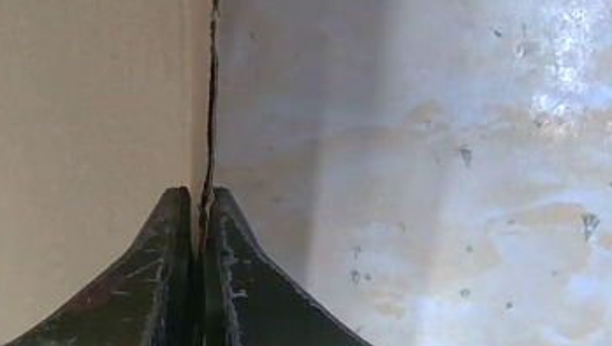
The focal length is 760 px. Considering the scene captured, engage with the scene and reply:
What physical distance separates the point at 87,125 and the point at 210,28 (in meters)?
0.040

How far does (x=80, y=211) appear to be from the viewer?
18.8cm

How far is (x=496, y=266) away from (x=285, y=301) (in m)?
0.096

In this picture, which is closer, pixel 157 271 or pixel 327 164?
pixel 157 271

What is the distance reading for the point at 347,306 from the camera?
7.52 inches

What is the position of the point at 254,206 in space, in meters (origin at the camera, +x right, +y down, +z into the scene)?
(-0.013, 0.008, 0.179)

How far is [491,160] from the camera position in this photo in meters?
0.163

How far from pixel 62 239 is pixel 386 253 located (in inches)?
3.23

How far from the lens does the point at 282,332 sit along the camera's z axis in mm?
82

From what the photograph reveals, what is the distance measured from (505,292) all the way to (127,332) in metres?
0.120

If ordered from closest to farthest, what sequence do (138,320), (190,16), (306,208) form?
(138,320) < (190,16) < (306,208)

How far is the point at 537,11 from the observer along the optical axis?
0.145 meters

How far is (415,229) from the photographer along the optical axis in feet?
0.577

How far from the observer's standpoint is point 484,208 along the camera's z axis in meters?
0.170

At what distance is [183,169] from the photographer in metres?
0.176

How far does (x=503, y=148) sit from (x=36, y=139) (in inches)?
4.19

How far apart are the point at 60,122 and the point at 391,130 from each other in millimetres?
76

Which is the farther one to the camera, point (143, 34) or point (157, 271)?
point (143, 34)

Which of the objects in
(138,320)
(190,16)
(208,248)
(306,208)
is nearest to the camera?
(138,320)

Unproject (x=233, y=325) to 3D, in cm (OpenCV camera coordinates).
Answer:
(-0.8, 1.6, 8.4)

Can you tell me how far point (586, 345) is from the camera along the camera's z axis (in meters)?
0.186

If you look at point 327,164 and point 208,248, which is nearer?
point 208,248

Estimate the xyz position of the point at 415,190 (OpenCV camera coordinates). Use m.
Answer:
(0.023, 0.003, 0.170)
